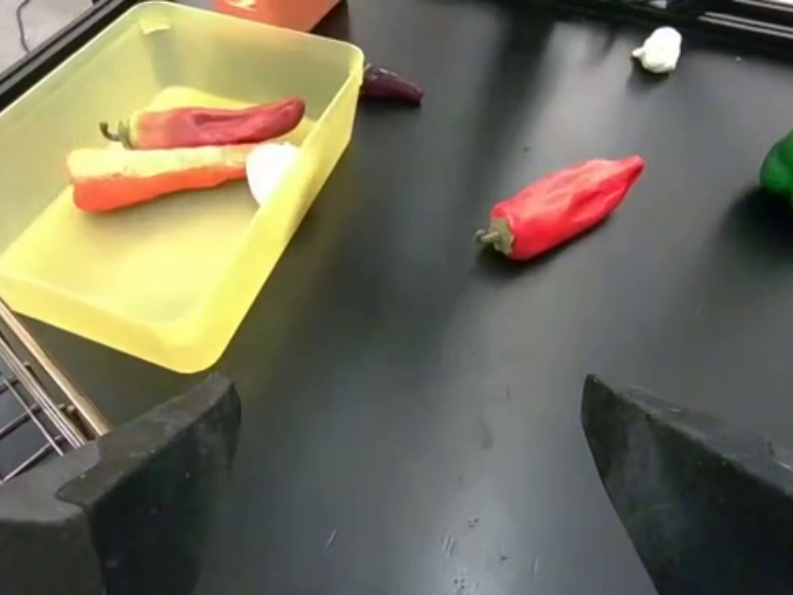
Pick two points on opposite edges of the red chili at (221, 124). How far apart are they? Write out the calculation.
Actual size ≈ 14.0 cm
Edge pixels: (105, 135), (301, 118)
Size in pixels = √((301 − 105)² + (135 − 118)²) = 197 px
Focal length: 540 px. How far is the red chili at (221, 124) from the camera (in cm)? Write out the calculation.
Depth = focal length × actual size ÷ size in pixels = 540 × 14.0 ÷ 197 = 38.4 cm
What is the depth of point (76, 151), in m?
0.354
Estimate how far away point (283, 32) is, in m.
0.382
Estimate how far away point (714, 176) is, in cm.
41.1
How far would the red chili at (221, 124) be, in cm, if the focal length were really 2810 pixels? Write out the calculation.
Depth = focal length × actual size ÷ size in pixels = 2810 × 14.0 ÷ 197 = 199.7 cm
